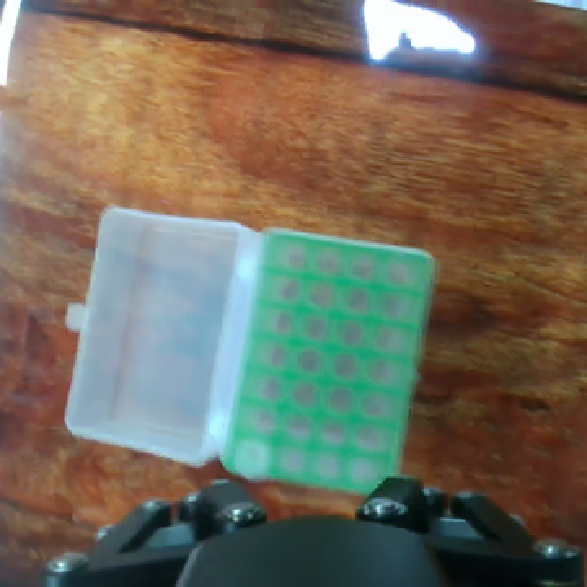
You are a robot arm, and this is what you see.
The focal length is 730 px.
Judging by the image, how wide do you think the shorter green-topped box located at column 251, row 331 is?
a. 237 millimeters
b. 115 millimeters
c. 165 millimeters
b

